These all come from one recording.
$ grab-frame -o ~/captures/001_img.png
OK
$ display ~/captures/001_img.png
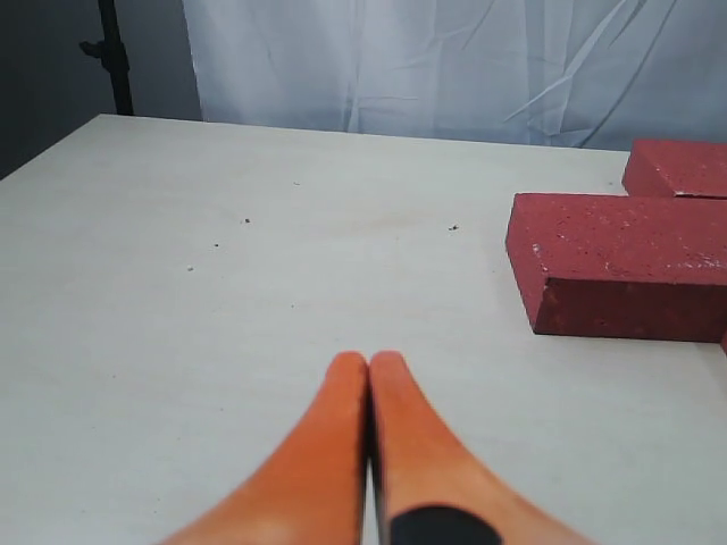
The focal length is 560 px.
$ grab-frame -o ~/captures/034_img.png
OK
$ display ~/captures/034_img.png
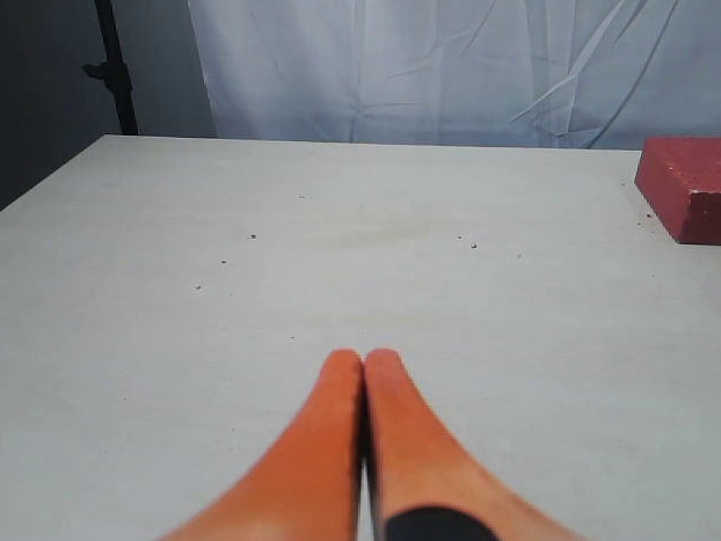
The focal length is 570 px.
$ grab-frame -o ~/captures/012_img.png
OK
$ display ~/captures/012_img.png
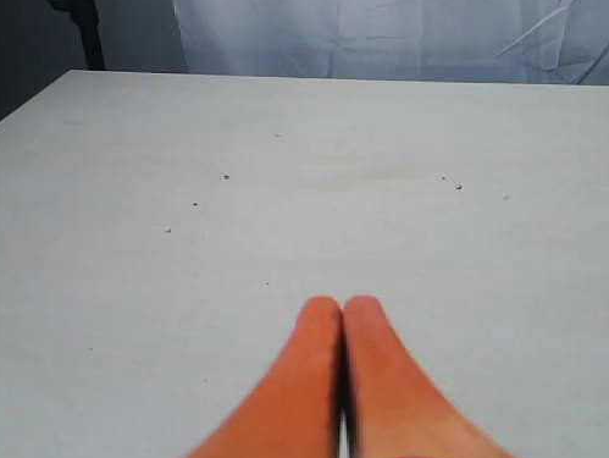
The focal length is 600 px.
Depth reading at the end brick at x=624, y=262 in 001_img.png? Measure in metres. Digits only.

0.377

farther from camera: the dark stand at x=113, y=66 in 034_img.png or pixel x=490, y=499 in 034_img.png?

dark stand at x=113, y=66 in 034_img.png

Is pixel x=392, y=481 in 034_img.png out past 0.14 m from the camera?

no

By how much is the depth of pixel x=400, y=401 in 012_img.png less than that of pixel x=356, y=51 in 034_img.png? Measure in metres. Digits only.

0.585

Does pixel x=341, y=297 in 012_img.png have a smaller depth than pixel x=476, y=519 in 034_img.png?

no

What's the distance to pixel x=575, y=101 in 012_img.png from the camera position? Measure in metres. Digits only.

0.604

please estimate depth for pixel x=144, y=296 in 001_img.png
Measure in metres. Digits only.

0.414

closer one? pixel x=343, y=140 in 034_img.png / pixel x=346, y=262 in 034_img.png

pixel x=346, y=262 in 034_img.png

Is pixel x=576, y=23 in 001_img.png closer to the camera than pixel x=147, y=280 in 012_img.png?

no

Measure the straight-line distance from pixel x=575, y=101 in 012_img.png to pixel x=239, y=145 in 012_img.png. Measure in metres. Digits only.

0.347

